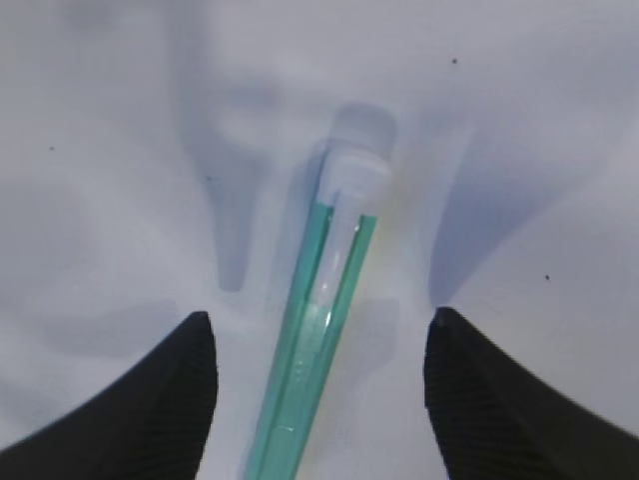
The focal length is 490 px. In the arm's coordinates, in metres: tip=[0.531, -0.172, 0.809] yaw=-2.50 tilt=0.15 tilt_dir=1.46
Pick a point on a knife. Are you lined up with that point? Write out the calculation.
Knife: pixel (329, 291)
Spot straight below the gripper: (317, 321)
Offset right in the image ≈ 0.004 m
Offset up in the image ≈ 0.011 m
Image right, in the arm's axes = (cos(yaw), sin(yaw)) = (cos(-2.50), sin(-2.50)) = (-0.801, -0.598)
Image up, in the arm's axes = (-sin(yaw), cos(yaw)) = (0.598, -0.801)
Move = offset right * image right + offset up * image up = 0.004 * (-0.801, -0.598) + 0.011 * (0.598, -0.801) = (0.003, -0.011) m
Goal = tip + move = (0.531, -0.172) + (0.003, -0.011) = (0.534, -0.183) m
Distance to move = sqrt(0.003^2 + (-0.011)^2) = 0.011 m
Lined up (within 0.02 m)? 0.011 < 0.02, so yes
